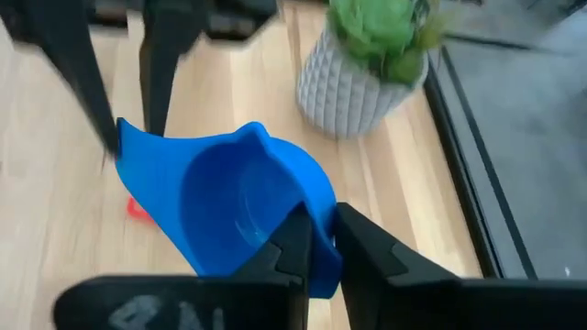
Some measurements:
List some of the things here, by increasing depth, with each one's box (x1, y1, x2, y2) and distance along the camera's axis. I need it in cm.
1. red plastic object: [127, 197, 155, 225], 30.3 cm
2. green potted plant: [296, 0, 444, 138], 31.0 cm

